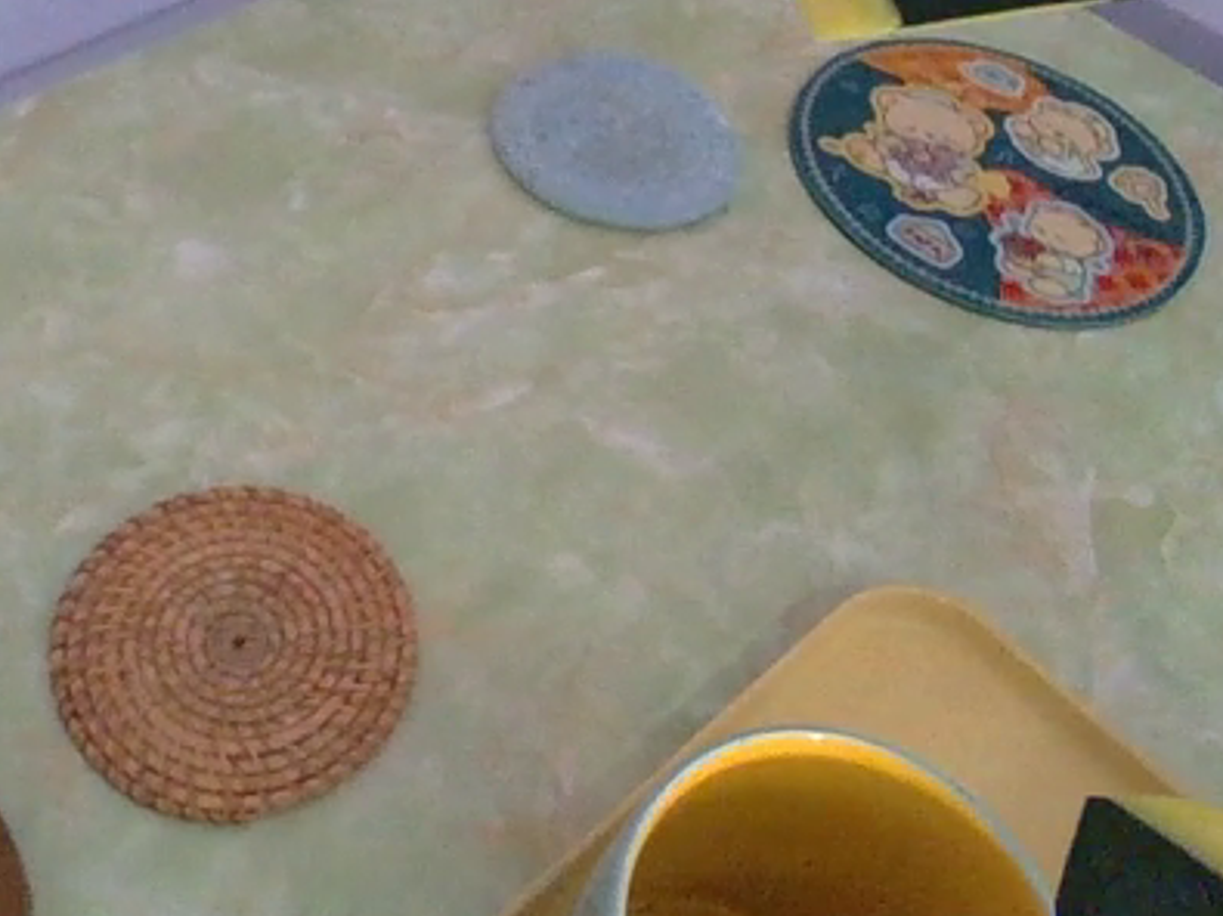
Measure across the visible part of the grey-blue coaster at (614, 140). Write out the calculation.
Real span: about 10.8 cm
Edge pixels: (491, 118), (741, 164)
Span in pixels = sqrt((741 - 491)^2 + (164 - 118)^2) = 254 px
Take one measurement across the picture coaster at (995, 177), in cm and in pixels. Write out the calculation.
Real span: about 18.2 cm
Edge pixels: (798, 93), (1192, 275)
Span in pixels = sqrt((1192 - 798)^2 + (275 - 93)^2) = 434 px
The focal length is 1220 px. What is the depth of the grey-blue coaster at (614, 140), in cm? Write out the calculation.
Distance = focal length * real span / span in pixels = 1220 * 10.8 / 254 = 51.9 cm
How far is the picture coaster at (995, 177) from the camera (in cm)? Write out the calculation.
Distance = focal length * real span / span in pixels = 1220 * 18.2 / 434 = 51.2 cm
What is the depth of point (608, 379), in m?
0.444
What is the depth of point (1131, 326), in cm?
48.7
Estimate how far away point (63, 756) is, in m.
0.341
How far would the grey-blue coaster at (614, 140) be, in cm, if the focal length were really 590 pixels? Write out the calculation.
Distance = focal length * real span / span in pixels = 590 * 10.8 / 254 = 25.1 cm
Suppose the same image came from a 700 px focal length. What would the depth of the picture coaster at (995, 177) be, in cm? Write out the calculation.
Distance = focal length * real span / span in pixels = 700 * 18.2 / 434 = 29.4 cm
